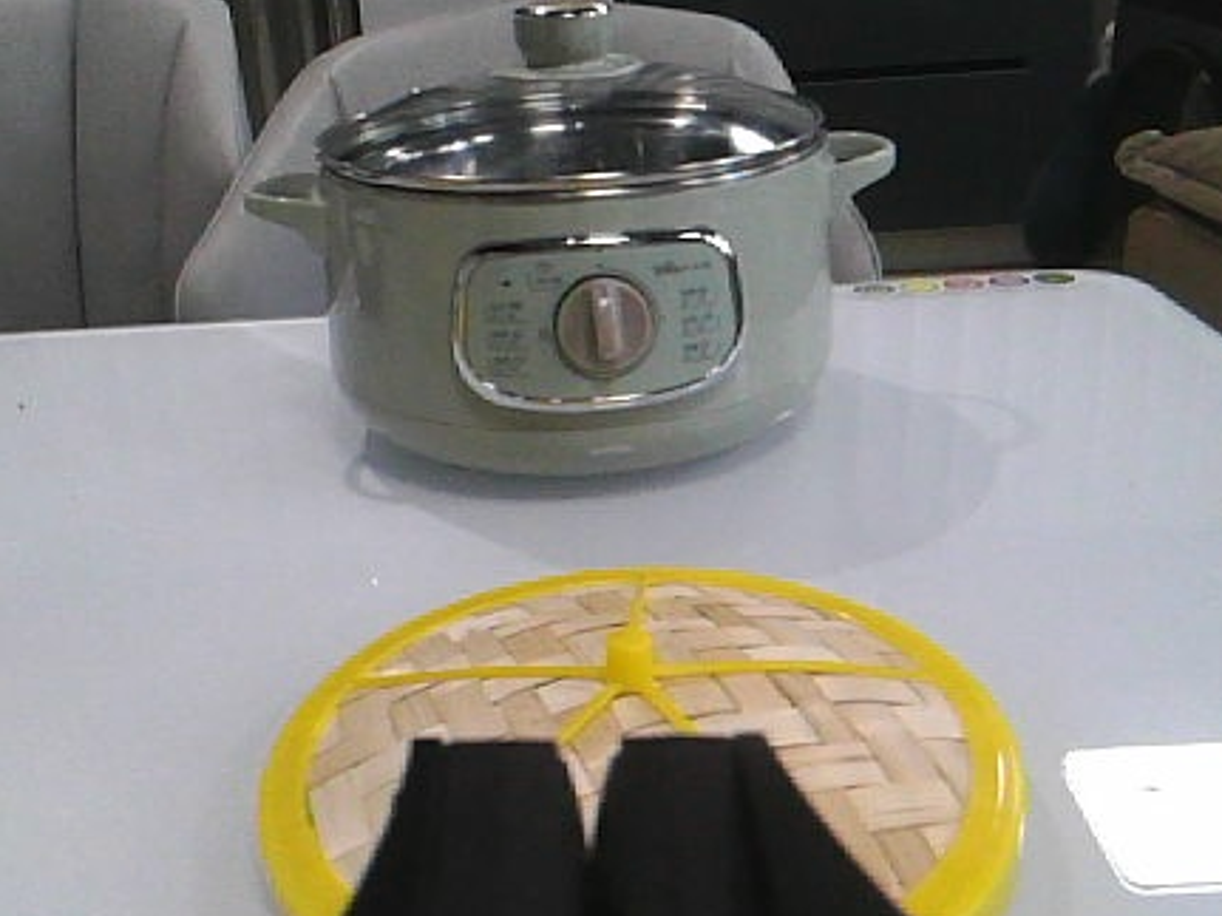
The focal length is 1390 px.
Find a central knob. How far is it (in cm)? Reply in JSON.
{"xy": [605, 313], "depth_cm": 56.3}
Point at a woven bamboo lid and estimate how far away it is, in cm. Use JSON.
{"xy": [897, 744], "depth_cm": 39.7}
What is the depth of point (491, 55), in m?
1.02
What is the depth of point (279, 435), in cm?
70.3
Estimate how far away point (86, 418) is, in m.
0.74
